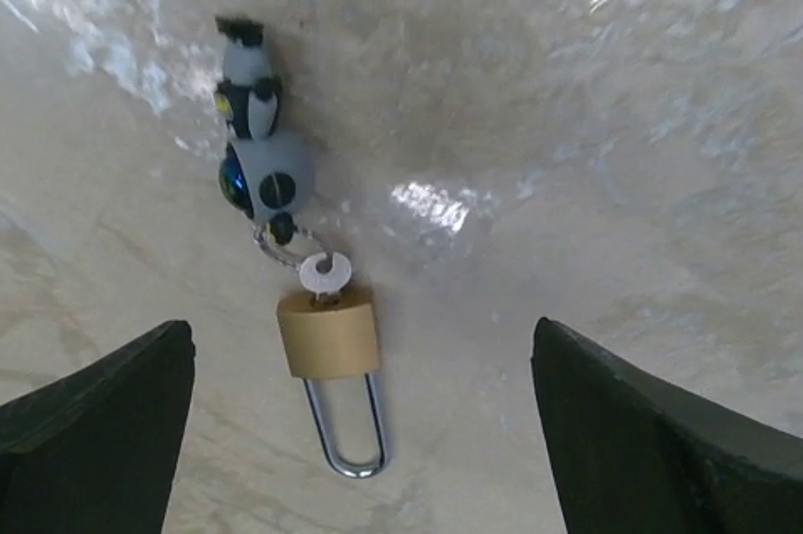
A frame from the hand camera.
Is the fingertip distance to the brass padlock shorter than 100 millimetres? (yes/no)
Yes
